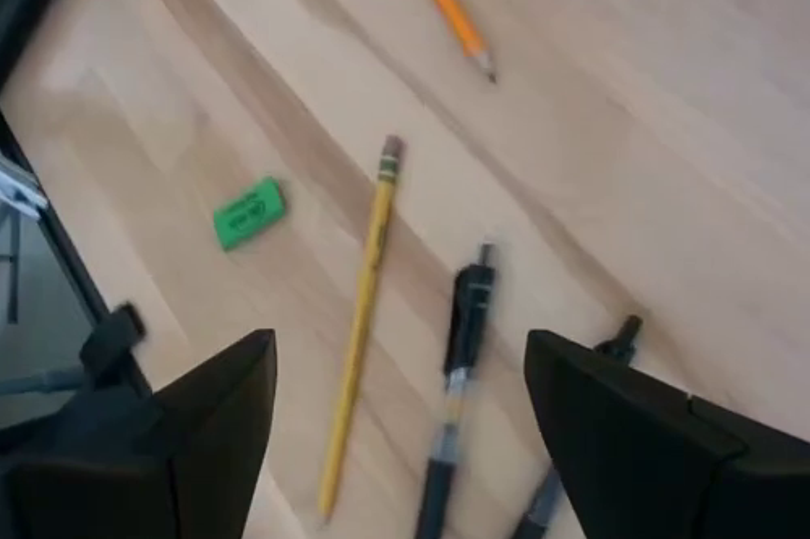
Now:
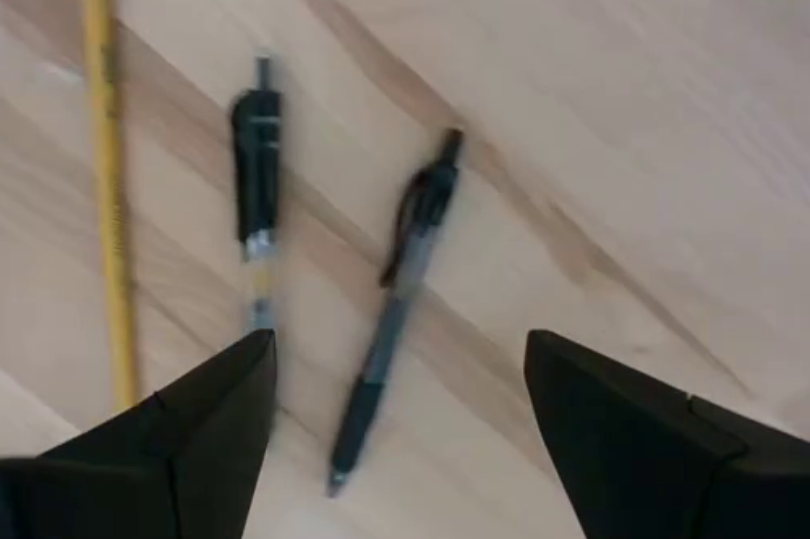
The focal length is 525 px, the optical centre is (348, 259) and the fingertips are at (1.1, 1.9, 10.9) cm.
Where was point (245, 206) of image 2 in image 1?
[453, 347]
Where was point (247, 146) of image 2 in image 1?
[463, 303]
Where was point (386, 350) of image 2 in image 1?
[549, 497]
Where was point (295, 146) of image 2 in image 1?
[500, 309]
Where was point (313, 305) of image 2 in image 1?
[495, 443]
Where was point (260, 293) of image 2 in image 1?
[451, 418]
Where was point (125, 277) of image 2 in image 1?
[354, 385]
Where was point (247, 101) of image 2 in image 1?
[469, 271]
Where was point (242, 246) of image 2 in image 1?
[445, 378]
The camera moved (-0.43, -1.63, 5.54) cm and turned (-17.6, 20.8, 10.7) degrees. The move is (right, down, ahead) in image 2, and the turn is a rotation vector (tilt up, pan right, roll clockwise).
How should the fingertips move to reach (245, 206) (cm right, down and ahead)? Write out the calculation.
Same point in image 1: (453, 347)
Lens distortion: small
Corrected for the turn = (453, 347) rotated by (17.6, -20.8, -10.7) degrees = (259, 181)
Parallax in y = 181 - 206 = -25 px
Pixels from centre = 181 - 259 = -78 px
Depth = (focal length * move down - pixels from centre * move ahead) / parallax = (525 * (-1.63) - (-78) * 5.54) / (-25) = (-855.75 - (-432.12)) / (-25) = -423.63 / (-25) = 16.9 cm
Right of the camera = (x - centre x) * depth / focal length = (245 - 348) * 16.9 / 525 = -3.3 cm
Down from the camera = (y - centre y) * depth / focal length = (206 - 259) * 16.9 / 525 = -1.7 cm
Offset = (right, down, depth) - fingertips = (-3.3, -1.7, 16.9) - (1.1, 1.9, 10.9) = (-4.4, -3.6, 6.0) cm
Is that point where the fingertips would close? no
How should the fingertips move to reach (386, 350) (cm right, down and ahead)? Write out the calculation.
Same point in image 1: (549, 497)
Lens distortion: small
Corrected for the turn = (549, 497) rotated by (17.6, -20.8, -10.7) degrees = (363, 293)
Parallax in y = 293 - 350 = -57 px
Pixels from centre = 293 - 259 = 34 px
Depth = (focal length * move down - pixels from centre * move ahead) / parallax = (525 * (-1.63) - 34 * 5.54) / (-57) = (-855.75 - 188.36) / (-57) = -1044.11 / (-57) = 18.3 cm
Right of the camera = (x - centre x) * depth / focal length = (386 - 348) * 18.3 / 525 = 1.3 cm
Down from the camera = (y - centre y) * depth / focal length = (350 - 259) * 18.3 / 525 = 3.2 cm
Offset = (right, down, depth) - fingertips = (1.3, 3.2, 18.3) - (1.1, 1.9, 10.9) = (0.2, 1.3, 7.4) cm
Is that point where the fingertips would close? no
